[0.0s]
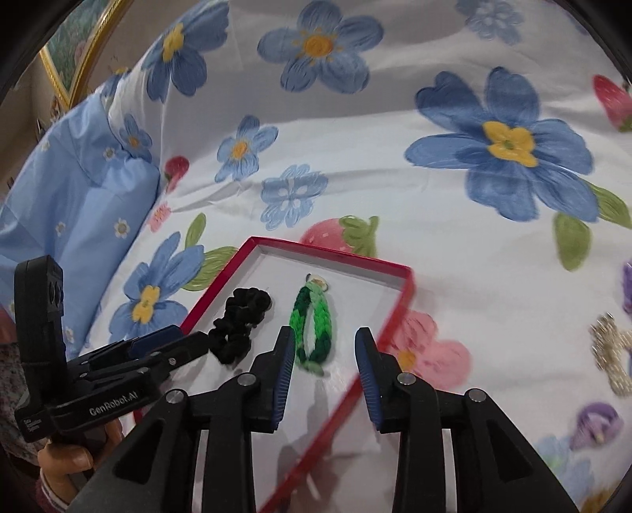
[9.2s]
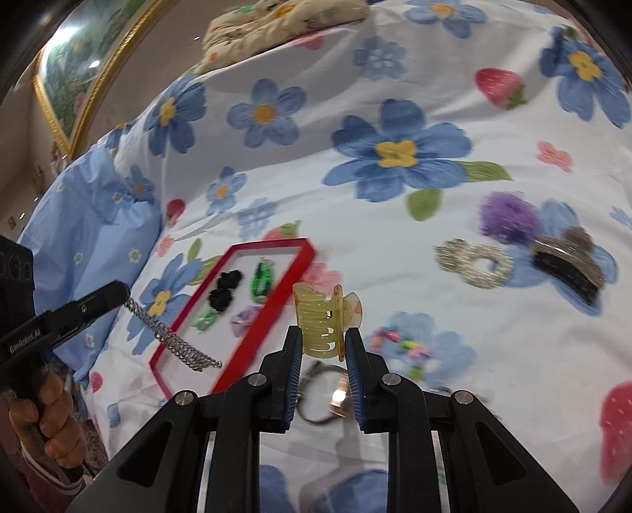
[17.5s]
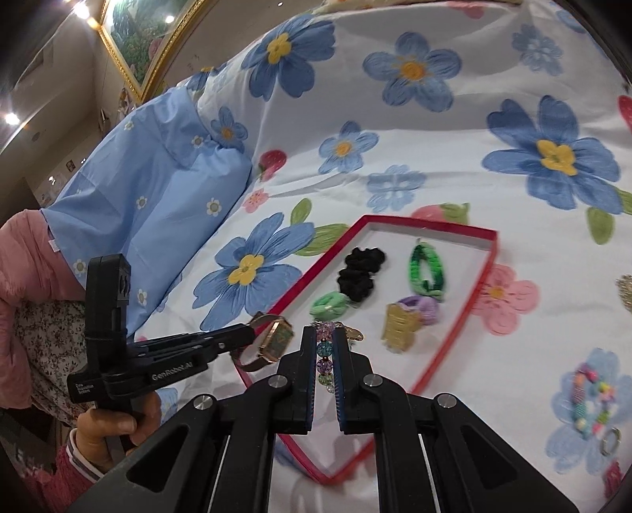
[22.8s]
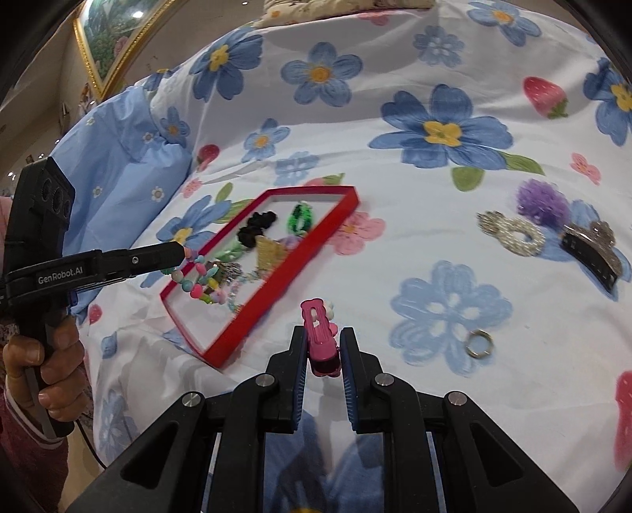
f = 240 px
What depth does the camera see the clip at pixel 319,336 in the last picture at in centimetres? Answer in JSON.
{"answer_cm": 12.3}
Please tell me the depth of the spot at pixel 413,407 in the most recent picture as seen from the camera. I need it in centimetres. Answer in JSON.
{"answer_cm": 6.2}
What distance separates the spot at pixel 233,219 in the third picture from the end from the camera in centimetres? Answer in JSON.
{"answer_cm": 52.8}
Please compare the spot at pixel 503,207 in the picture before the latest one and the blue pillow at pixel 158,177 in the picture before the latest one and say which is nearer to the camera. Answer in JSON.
{"answer": "spot at pixel 503,207 in the picture before the latest one"}
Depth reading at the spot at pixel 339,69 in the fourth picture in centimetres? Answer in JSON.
{"answer_cm": 39.6}
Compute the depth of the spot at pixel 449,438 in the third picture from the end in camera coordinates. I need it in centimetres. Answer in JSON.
{"answer_cm": 5.4}
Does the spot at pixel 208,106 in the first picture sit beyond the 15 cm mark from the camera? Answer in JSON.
{"answer": true}
